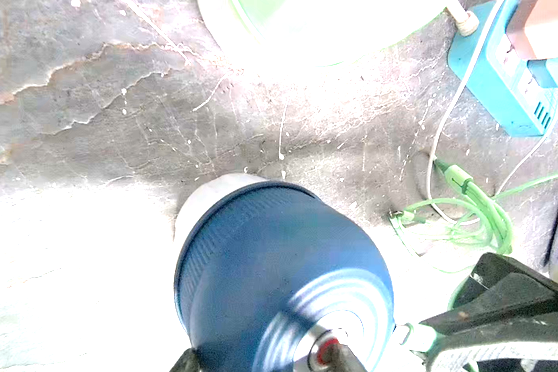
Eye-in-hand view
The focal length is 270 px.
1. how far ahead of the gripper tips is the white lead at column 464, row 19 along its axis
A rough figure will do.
199mm
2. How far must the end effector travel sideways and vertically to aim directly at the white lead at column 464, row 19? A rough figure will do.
Right by 163mm / up by 121mm
